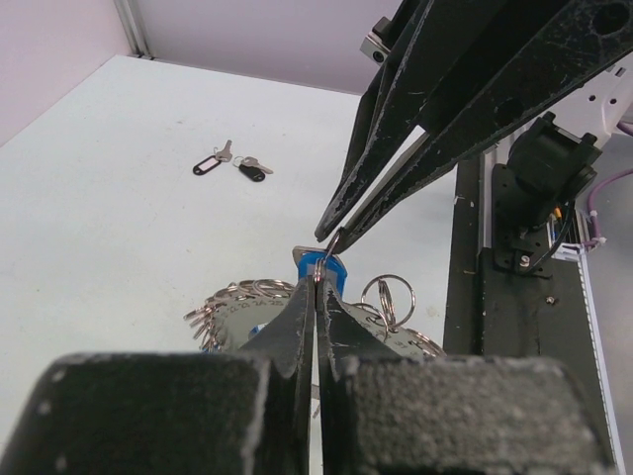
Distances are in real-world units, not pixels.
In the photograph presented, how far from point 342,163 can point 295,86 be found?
23.5 centimetres

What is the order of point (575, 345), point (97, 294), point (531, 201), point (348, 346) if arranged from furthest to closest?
point (531, 201) > point (97, 294) > point (575, 345) > point (348, 346)

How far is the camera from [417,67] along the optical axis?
0.417 ft

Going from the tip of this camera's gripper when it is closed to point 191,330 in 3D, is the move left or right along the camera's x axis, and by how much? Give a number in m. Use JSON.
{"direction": "left", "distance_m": 0.140}

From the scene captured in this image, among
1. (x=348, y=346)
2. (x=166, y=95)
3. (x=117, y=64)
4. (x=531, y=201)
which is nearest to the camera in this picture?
(x=348, y=346)

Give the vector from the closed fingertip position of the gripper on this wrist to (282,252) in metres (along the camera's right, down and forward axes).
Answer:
(-0.046, -0.002, 0.343)

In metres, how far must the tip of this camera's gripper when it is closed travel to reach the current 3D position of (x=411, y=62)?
0.09

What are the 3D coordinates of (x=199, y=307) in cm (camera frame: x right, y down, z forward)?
(-13.4, 7.4, 42.9)

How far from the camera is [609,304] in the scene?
456 mm

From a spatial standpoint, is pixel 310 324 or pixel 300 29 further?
pixel 300 29

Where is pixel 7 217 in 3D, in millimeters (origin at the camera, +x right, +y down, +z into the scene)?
(-422, -31, 517)

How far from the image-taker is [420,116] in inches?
5.29

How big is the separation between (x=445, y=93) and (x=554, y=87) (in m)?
0.03

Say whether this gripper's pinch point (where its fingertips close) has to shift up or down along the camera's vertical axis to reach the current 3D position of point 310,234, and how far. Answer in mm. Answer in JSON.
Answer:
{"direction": "up", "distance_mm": 26}

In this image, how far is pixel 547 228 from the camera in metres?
0.51

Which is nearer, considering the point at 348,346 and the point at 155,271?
the point at 348,346

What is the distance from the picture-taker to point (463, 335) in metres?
0.43

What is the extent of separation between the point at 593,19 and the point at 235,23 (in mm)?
790

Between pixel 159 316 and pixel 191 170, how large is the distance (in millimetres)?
242

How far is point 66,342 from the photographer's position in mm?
411

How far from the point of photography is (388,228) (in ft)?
1.73

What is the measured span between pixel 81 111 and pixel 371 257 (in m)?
0.57

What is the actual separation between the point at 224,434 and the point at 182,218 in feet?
1.73

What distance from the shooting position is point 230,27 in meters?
0.77

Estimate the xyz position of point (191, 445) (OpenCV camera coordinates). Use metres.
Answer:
(-0.010, 0.016, 0.030)

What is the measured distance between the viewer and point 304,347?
3.34 inches

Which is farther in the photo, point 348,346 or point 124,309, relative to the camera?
point 124,309
